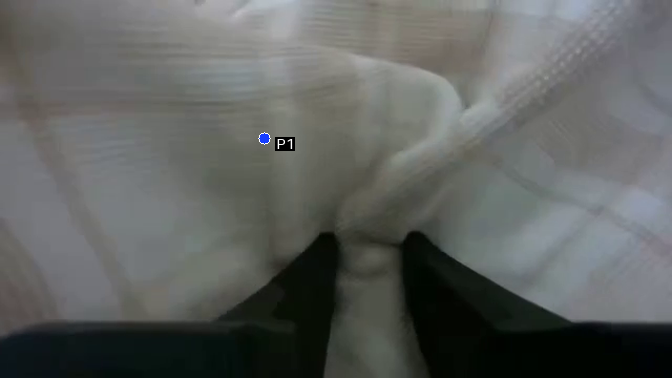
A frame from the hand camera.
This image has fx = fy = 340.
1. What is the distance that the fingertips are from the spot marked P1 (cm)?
4.9
